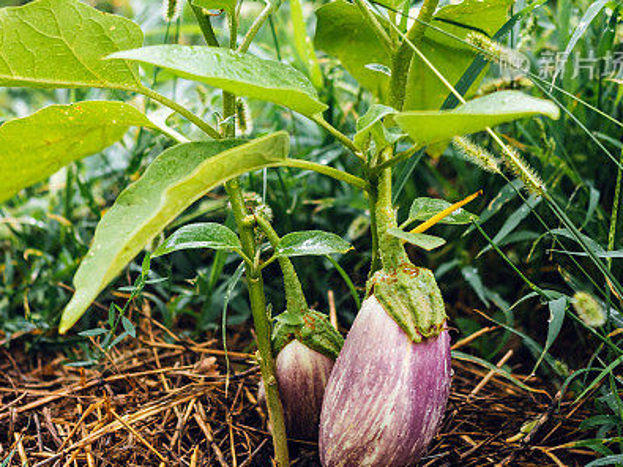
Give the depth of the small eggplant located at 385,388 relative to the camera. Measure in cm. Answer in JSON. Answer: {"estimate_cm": 70.2}
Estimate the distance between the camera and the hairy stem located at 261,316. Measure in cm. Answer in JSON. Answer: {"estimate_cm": 74.7}
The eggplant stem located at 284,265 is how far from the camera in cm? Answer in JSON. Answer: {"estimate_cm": 75.8}
